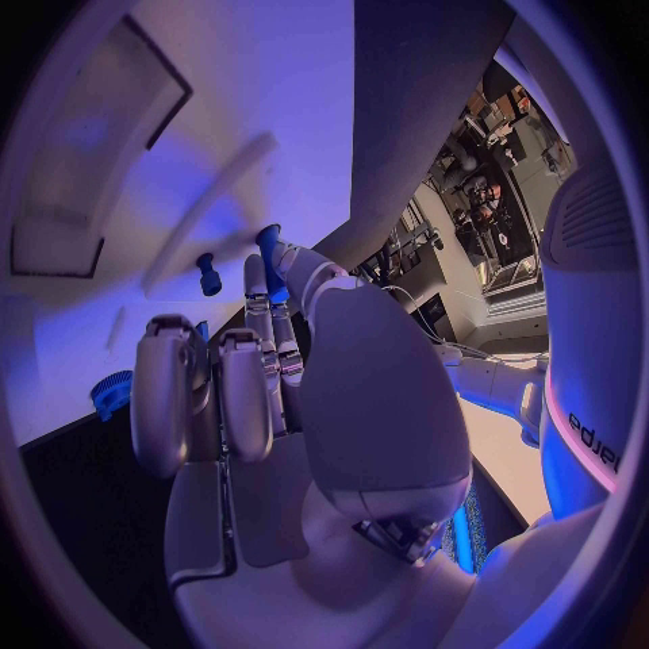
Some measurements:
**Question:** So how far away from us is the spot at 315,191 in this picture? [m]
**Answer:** ~0.134 m

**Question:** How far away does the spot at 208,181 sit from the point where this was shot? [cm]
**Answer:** ~6.8 cm

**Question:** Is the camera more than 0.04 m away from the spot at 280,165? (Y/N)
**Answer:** Y

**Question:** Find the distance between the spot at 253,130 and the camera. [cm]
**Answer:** ~6.2 cm

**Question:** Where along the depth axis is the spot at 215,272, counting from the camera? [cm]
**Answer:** ~10.5 cm

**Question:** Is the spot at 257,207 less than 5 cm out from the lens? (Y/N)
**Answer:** N

